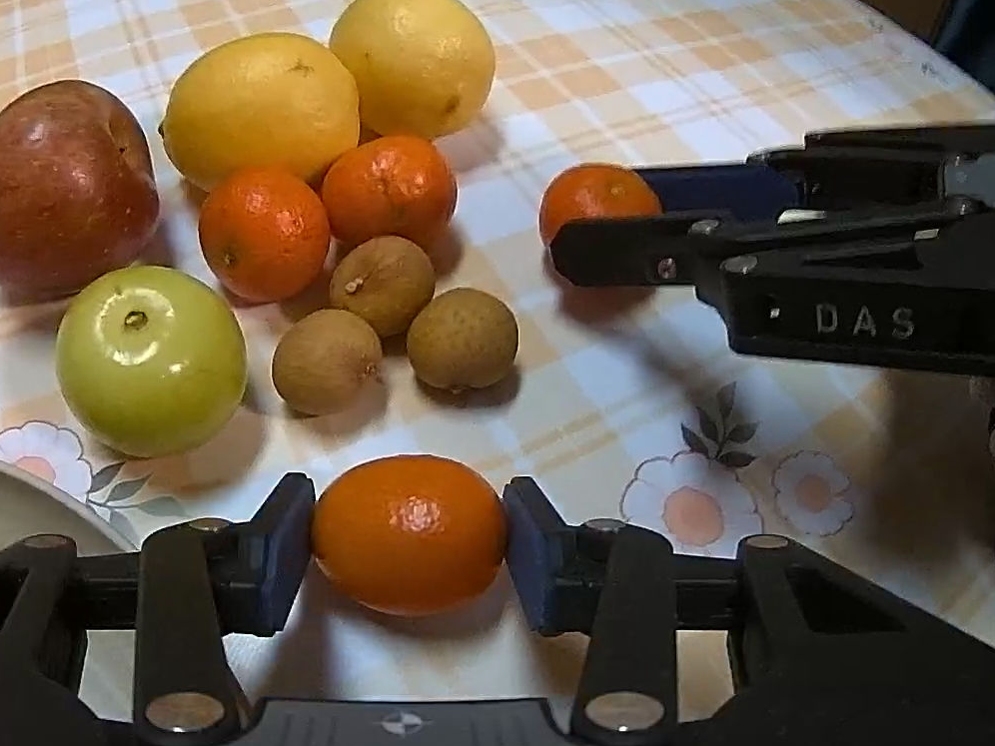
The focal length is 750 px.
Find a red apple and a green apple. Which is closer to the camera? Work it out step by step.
Red apple: at (57, 200), depth ≈ 18.5 cm
Green apple: at (151, 358), depth ≈ 16.2 cm
Depths: 16.2 < 18.5
Closer to the camera: green apple
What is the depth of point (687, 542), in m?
0.174
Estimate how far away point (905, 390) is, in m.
0.205
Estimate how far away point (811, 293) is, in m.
0.129
